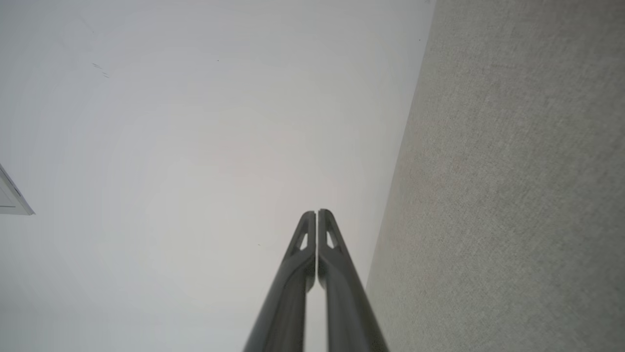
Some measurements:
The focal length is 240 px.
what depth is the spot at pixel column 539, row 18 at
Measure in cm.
Depth: 14.8 centimeters.
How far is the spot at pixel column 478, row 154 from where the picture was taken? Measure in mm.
About 200 millimeters.
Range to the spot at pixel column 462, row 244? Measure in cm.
It's roughly 21.3 centimeters from the lens.
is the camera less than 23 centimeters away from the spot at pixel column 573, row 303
Yes.
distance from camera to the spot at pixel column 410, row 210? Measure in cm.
Maybe 32.9 centimeters.
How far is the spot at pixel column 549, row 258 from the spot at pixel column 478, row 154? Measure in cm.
About 9.2 centimeters.
